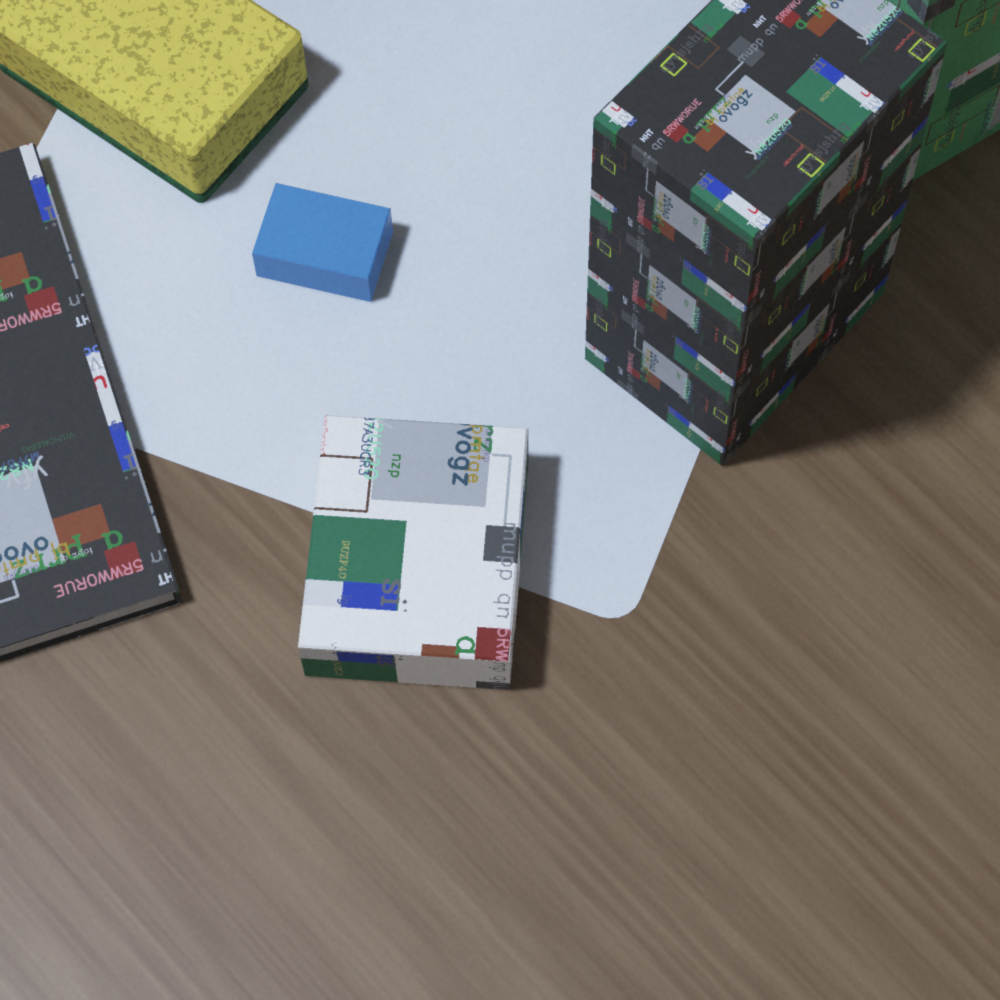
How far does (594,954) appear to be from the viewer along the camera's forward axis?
0.90 meters

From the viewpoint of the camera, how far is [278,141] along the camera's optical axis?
1.03m

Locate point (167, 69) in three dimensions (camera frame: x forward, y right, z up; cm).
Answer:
(99.9, -12.2, 15.9)

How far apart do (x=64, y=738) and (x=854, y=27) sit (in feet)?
1.18

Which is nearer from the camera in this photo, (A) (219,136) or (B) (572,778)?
(B) (572,778)

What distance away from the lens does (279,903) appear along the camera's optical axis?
0.91 metres

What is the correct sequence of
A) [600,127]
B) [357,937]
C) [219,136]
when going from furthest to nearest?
[219,136] > [357,937] > [600,127]

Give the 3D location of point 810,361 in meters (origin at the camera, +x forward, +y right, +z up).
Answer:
(0.977, 0.112, 0.050)

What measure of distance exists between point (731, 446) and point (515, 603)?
3.88 inches

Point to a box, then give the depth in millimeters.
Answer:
(415, 552), 929 millimeters

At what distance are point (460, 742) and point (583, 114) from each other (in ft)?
0.83

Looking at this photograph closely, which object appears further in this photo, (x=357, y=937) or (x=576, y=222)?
(x=576, y=222)

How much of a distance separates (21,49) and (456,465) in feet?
0.77

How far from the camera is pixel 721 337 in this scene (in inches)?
35.05

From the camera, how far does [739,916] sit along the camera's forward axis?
909 millimetres

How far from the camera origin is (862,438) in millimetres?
978

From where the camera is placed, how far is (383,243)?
1.00 m

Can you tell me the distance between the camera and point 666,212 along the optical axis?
0.85 metres
